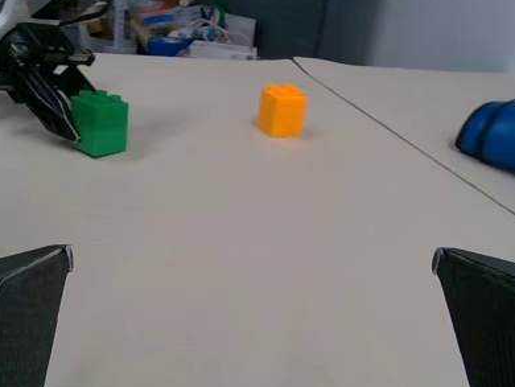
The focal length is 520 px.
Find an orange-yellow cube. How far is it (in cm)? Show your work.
Position in the image: (281, 110)
Edges: (278, 138), (285, 81)
Size in the image = sqrt((285 - 278)^2 + (138 - 81)^2) = 57 px
True size: about 5.1 cm
Depth = focal length * true size / size in the image = 520 * 5.1 / 57 = 46.5 cm
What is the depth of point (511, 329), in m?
0.08
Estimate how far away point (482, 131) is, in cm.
47.7
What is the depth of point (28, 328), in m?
0.08
